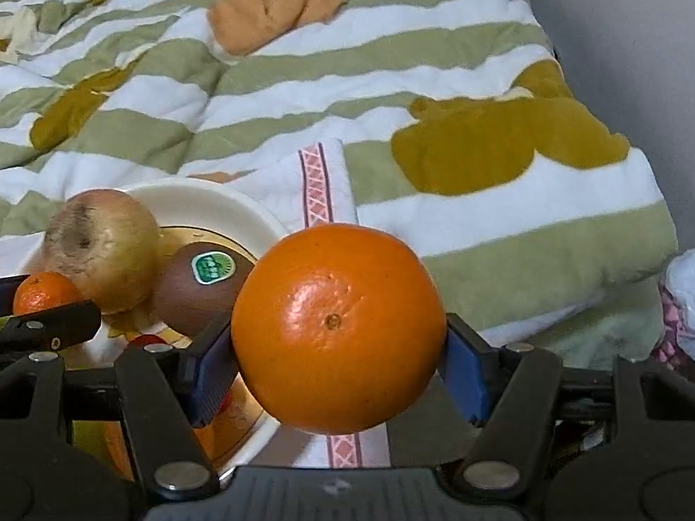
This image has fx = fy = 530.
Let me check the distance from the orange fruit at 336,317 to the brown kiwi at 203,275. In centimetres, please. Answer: ~16.2 cm
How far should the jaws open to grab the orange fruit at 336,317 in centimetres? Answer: ~5.1 cm
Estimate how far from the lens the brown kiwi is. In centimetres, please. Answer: ~26.1 cm
